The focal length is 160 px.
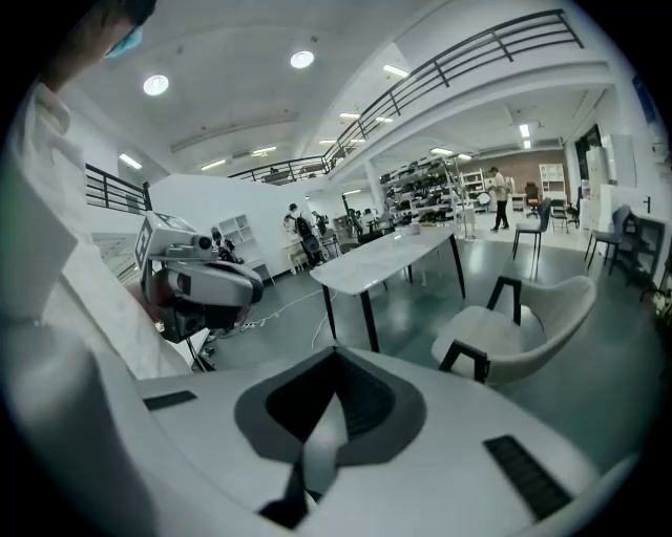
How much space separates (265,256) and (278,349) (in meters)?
2.79

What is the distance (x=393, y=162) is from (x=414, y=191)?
5.418ft

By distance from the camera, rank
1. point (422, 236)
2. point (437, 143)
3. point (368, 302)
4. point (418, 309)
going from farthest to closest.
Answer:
point (437, 143) → point (418, 309) → point (422, 236) → point (368, 302)

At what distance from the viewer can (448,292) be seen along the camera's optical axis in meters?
1.50

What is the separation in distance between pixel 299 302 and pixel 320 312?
1.822 ft

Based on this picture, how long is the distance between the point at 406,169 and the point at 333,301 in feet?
10.85

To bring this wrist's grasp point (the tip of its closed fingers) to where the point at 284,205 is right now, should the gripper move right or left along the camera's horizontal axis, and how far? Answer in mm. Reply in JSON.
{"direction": "left", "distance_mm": 1442}

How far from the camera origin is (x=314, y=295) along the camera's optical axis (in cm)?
244.0

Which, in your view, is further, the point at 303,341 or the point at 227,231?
the point at 227,231

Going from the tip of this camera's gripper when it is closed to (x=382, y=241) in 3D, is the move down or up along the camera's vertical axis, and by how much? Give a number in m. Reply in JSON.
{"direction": "up", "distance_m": 0.282}

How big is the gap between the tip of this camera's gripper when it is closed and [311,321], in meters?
1.85

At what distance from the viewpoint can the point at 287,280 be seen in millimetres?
3515

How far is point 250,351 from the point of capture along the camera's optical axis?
155.2 cm

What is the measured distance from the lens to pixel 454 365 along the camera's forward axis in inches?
17.98

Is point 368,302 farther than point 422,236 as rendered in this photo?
No

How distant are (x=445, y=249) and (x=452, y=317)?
179.8 cm

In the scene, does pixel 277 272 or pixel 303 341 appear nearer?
pixel 303 341

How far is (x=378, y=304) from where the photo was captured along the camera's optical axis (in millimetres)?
1736

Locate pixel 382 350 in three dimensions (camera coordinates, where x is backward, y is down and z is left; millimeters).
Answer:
(-1155, 669, -355)

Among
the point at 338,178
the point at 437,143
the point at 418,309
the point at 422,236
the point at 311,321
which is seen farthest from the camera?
the point at 338,178

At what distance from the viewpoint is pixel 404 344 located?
3.742ft

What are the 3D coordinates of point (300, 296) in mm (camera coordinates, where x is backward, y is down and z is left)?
(-2551, 479, 619)

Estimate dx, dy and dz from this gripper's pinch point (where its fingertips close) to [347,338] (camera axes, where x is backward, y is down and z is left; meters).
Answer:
(-1.308, 0.616, -0.089)

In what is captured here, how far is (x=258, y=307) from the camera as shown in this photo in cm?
258.2

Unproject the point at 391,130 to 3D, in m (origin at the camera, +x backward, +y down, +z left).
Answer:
(-2.715, -2.992, -1.152)

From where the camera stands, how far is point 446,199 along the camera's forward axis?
2699 millimetres

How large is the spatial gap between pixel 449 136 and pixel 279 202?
4710mm
